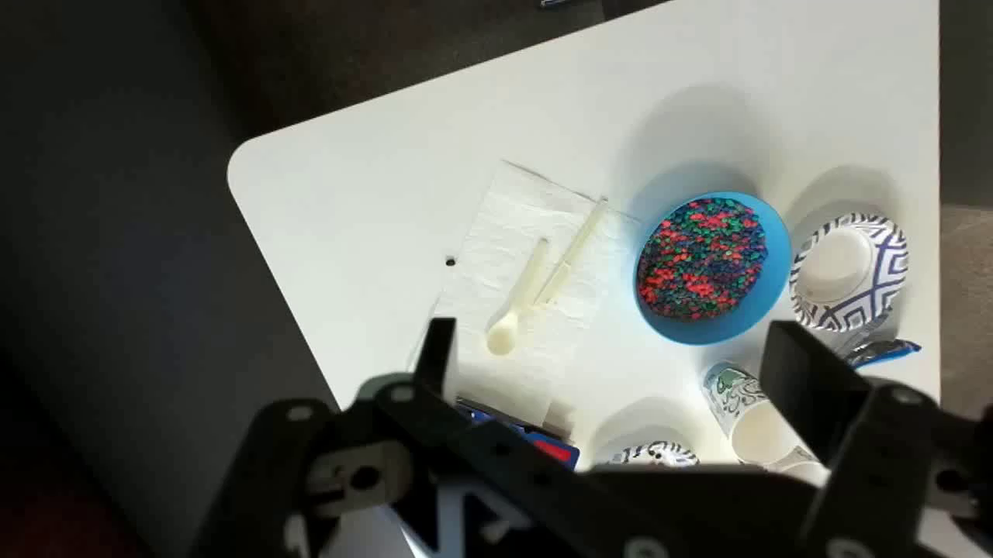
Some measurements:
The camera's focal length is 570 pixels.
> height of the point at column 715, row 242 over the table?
3.7 centimetres.
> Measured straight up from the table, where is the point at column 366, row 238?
0.0 centimetres.
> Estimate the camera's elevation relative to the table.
59.8 centimetres.
